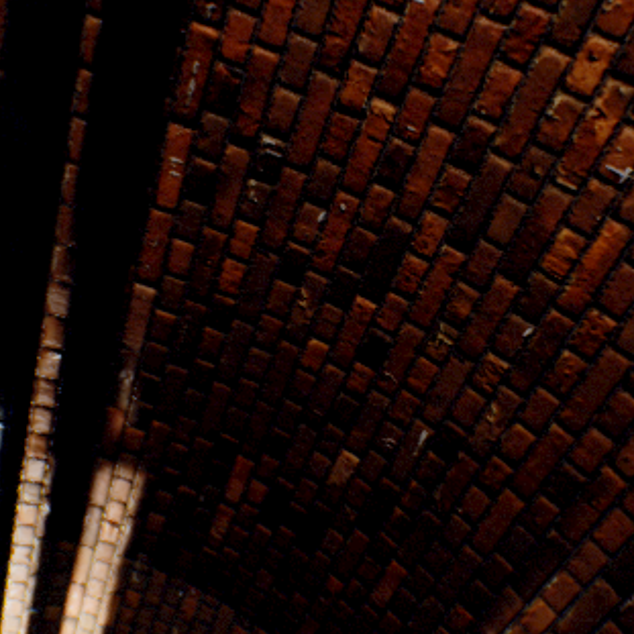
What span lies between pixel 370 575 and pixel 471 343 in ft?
3.86

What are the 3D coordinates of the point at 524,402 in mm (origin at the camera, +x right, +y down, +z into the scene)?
(654, 262, 2007)

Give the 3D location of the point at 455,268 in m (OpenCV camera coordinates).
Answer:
(0.43, -0.16, 1.98)

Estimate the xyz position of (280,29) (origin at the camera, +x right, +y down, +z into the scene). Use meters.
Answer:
(-0.10, -0.82, 1.81)

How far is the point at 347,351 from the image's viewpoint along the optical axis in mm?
2300

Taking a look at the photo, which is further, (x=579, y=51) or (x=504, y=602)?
(x=504, y=602)

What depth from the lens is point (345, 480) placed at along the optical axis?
2565 millimetres

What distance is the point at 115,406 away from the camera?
2735 mm

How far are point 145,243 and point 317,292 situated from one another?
0.61 metres

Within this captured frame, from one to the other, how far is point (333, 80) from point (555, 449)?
4.26 feet

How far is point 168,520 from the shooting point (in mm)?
3083

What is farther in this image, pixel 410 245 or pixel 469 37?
pixel 410 245

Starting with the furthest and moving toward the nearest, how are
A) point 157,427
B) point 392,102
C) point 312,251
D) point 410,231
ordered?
point 157,427, point 312,251, point 410,231, point 392,102

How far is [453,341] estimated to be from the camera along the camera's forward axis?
2.08 meters

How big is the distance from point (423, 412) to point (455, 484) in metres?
0.28

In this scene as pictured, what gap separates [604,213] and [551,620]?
1.34 meters

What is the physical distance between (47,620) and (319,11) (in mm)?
3405

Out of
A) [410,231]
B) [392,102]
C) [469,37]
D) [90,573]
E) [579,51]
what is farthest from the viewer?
[90,573]

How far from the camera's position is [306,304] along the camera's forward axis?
89.4 inches

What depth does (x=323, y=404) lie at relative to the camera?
2454mm

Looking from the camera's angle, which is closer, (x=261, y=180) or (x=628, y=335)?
(x=628, y=335)

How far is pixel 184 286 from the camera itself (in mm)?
2358

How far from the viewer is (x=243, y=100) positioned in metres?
1.95
